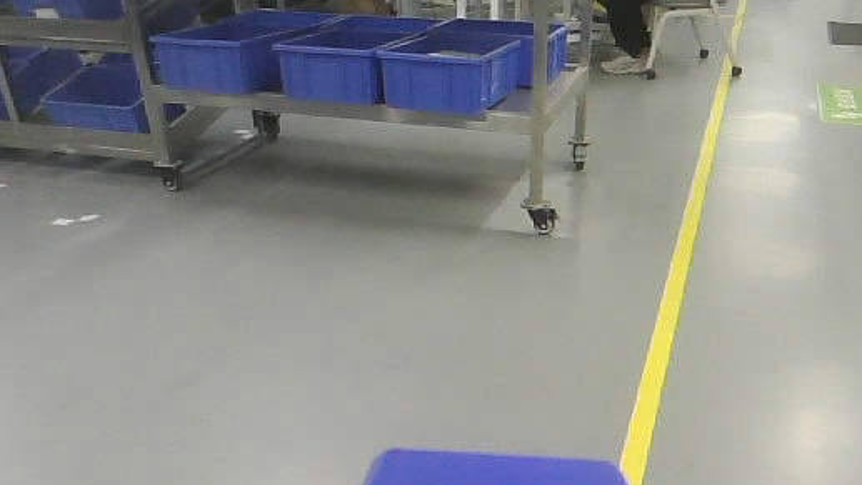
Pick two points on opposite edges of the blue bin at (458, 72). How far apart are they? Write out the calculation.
Real span ≈ 42.8 cm
Edges: (383, 68), (518, 76)
Apparent span = √((518 − 383)² + (76 − 68)²) = 135 px
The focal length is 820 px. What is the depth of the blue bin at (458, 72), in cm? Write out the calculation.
Distance = focal length × real span ÷ apparent span = 820 × 42.8 ÷ 135 = 260.0 cm
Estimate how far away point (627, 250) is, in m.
2.590
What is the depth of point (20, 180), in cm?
307.6
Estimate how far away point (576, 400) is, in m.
1.911
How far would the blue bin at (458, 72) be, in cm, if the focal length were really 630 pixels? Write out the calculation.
Distance = focal length × real span ÷ apparent span = 630 × 42.8 ÷ 135 = 199.7 cm
